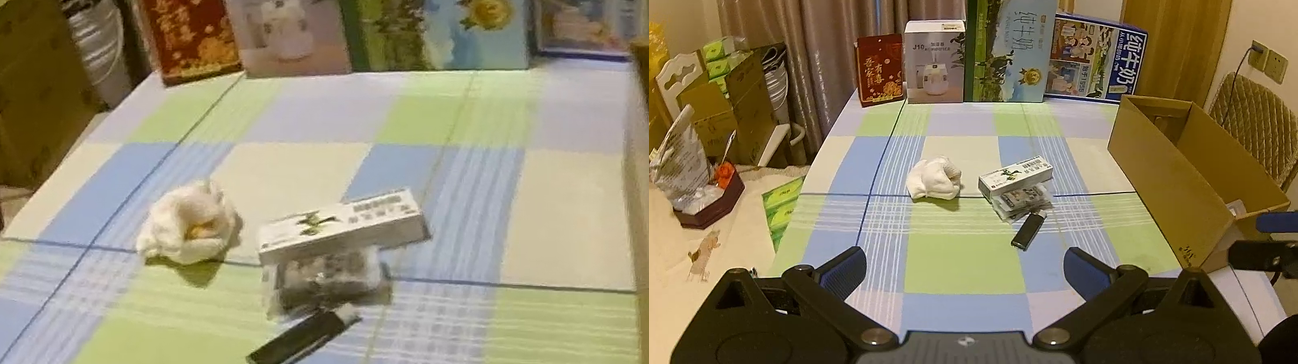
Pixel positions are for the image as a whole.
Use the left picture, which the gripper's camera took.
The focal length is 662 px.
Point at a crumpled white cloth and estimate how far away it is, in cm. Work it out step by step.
Location: (189, 223)
Endpoints: (180, 186), (194, 264)
Size in pixels = sqrt((194 - 180)**2 + (264 - 186)**2) = 79 px
True size ~ 6.4 cm
Depth = focal length * true size / size in pixels = 662 * 6.4 / 79 = 53.6 cm
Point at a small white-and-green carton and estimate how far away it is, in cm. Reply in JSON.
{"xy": [343, 227], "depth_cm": 49.3}
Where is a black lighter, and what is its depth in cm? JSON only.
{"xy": [303, 344], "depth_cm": 44.2}
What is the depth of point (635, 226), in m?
0.422
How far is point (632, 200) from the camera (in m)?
0.437
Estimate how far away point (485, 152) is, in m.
0.579
